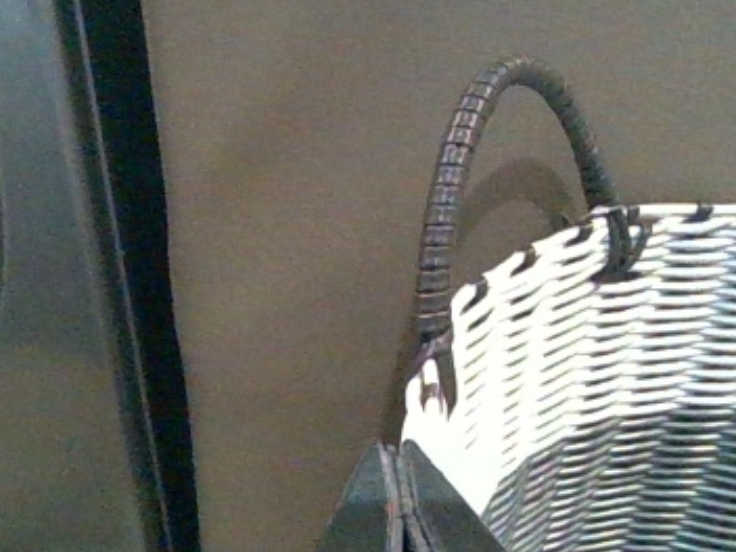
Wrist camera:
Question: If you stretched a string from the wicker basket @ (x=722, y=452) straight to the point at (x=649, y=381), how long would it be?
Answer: Roughly 0.074 metres.

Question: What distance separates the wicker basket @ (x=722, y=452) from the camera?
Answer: Roughly 0.469 metres.

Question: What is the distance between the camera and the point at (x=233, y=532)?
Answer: Roughly 0.533 metres.

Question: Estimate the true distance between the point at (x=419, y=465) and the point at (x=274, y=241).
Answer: Roughly 0.331 metres.

